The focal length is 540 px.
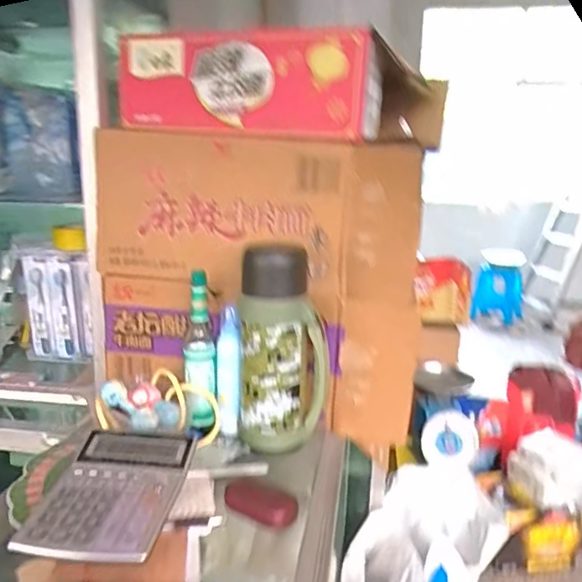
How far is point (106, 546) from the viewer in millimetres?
513

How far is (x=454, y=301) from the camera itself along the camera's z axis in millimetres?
1990

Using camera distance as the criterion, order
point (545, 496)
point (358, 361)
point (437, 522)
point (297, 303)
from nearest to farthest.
point (297, 303), point (358, 361), point (437, 522), point (545, 496)

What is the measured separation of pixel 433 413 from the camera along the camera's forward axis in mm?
1771

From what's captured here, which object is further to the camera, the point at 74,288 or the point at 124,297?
the point at 74,288

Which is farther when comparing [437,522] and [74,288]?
[437,522]

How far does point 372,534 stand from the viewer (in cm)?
112.4

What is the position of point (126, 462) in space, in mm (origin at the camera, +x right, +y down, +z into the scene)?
(-195, 203, 635)

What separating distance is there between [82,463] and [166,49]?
21.21 inches

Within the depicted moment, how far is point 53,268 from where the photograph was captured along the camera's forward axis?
107.8 centimetres

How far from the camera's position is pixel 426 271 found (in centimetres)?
204.2

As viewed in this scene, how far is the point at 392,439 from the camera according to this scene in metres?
0.807

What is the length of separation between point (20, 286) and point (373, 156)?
0.830 meters

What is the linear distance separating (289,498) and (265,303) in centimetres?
23.8

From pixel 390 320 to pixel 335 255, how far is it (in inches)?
4.72

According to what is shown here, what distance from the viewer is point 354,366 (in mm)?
763

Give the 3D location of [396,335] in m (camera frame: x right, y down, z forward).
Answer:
(0.149, 0.062, 0.758)

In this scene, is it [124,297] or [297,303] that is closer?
[297,303]

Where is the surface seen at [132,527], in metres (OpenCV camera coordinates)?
(-0.159, 0.237, 0.538)

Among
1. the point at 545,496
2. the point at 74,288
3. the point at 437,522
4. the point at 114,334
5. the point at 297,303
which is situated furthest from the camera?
the point at 545,496

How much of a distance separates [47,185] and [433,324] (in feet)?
4.755

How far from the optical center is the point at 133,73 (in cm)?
71.4

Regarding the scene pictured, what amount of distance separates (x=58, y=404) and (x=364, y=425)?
1.799 ft
